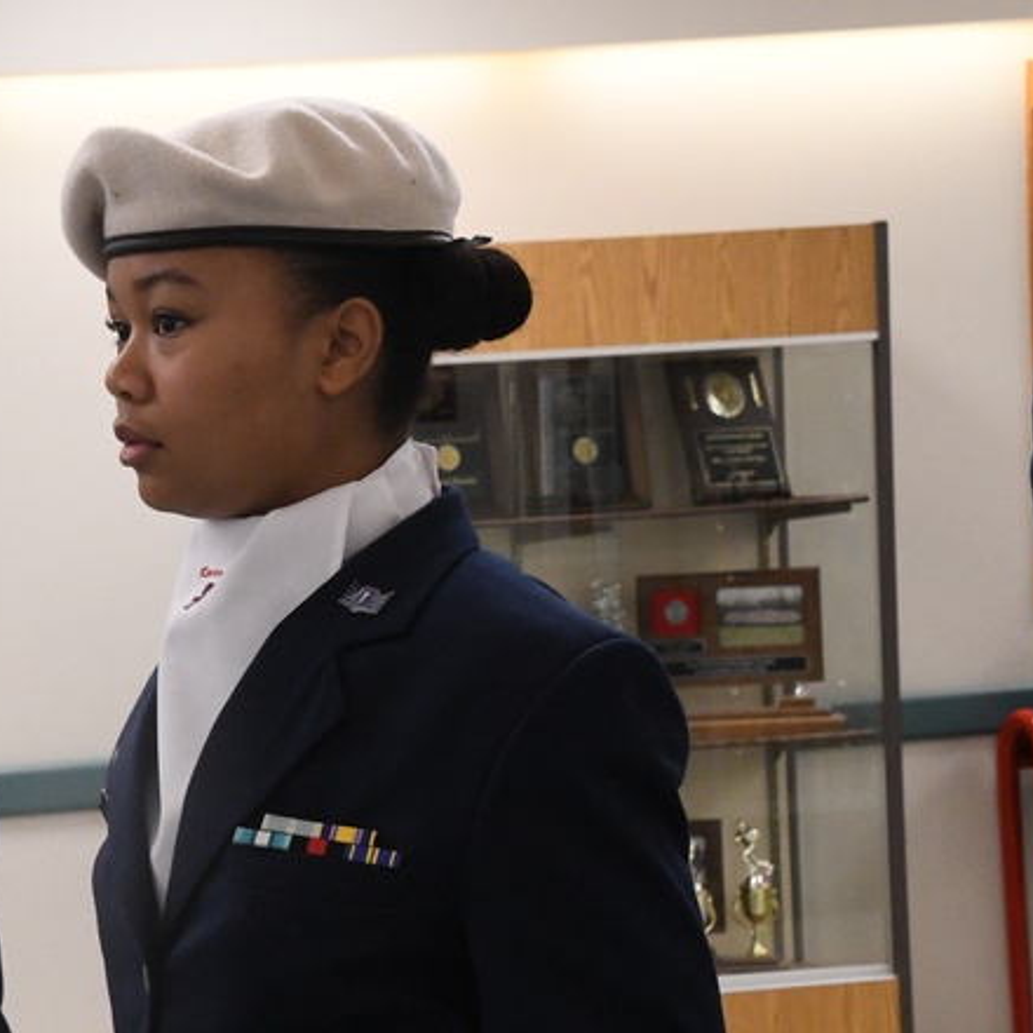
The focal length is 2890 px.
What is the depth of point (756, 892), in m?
6.52
